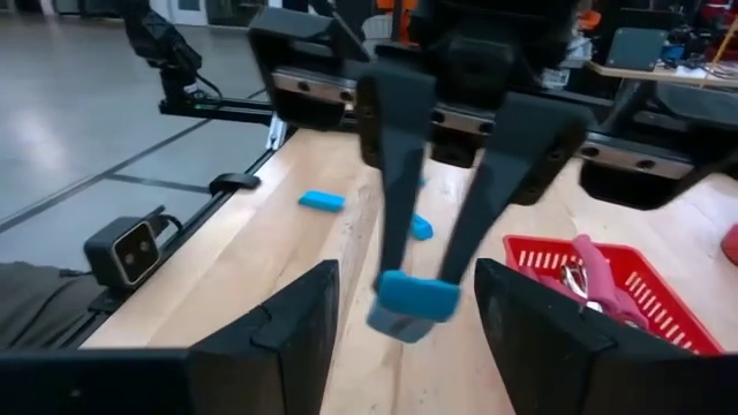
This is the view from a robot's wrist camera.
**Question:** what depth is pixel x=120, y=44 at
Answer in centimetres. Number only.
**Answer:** 502.7

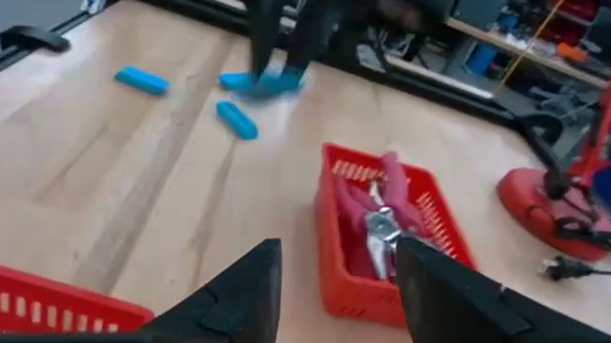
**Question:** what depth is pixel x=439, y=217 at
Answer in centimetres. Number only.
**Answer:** 33.4

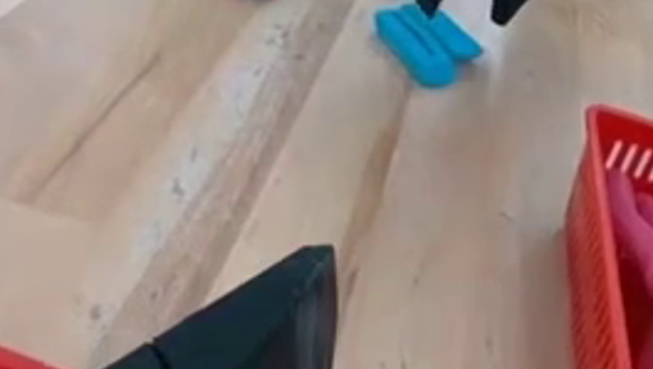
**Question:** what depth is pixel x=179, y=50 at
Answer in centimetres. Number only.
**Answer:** 39.1

